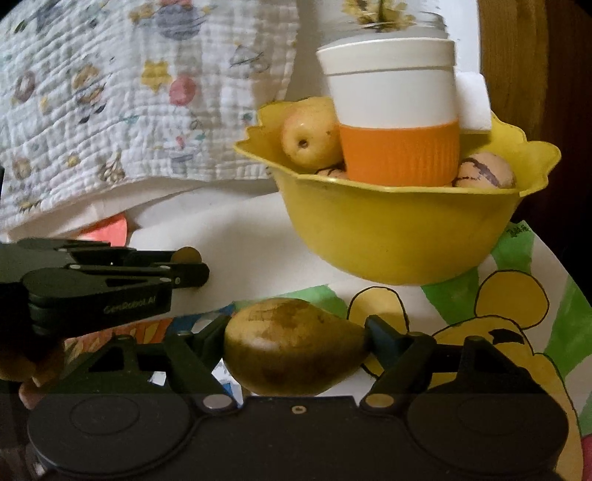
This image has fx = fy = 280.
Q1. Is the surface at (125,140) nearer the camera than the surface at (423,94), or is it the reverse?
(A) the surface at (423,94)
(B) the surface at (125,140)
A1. A

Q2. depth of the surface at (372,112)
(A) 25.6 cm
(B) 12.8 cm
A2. B

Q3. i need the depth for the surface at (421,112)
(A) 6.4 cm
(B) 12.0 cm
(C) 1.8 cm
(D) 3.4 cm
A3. B

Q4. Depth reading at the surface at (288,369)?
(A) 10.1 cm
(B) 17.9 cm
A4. A

